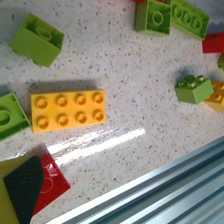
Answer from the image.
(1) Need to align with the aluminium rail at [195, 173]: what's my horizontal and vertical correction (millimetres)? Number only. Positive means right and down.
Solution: [78, 184]
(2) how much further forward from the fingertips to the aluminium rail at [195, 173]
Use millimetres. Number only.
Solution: 162
